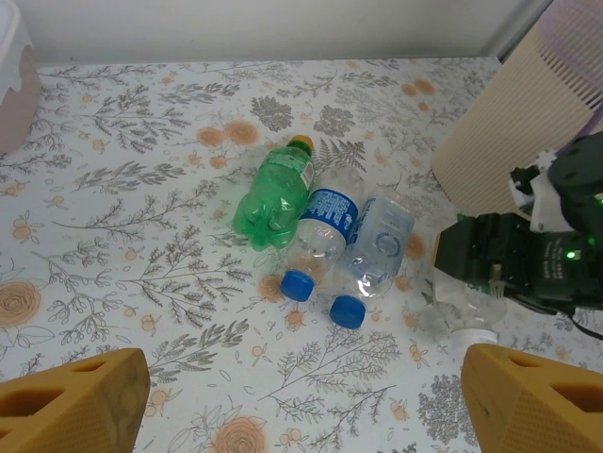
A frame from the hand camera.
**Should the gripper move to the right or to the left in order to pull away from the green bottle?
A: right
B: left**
A: right

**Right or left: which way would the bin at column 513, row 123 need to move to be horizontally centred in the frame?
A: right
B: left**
B: left

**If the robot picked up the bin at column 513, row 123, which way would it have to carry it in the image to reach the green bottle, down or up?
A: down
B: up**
A: down

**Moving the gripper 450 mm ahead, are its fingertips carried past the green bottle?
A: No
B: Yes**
B: Yes

